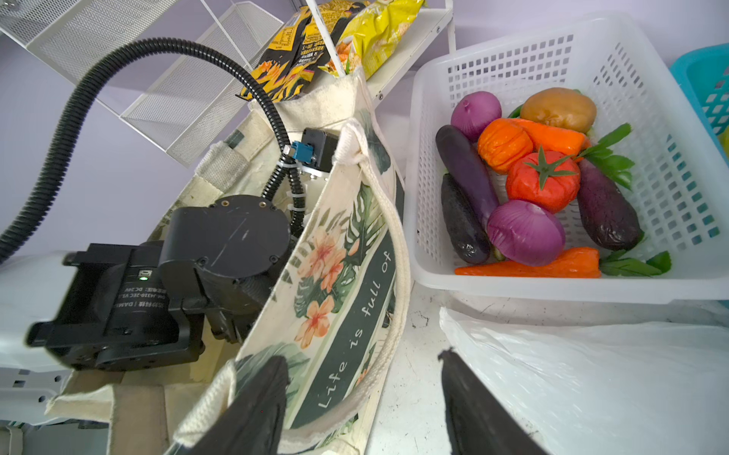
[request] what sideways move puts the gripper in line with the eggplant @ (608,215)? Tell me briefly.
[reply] 26.5 centimetres to the right or so.
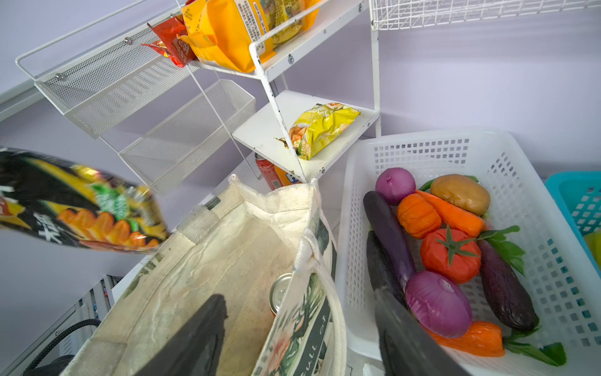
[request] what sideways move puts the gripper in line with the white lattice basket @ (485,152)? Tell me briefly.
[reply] 34.0 centimetres to the right or so.
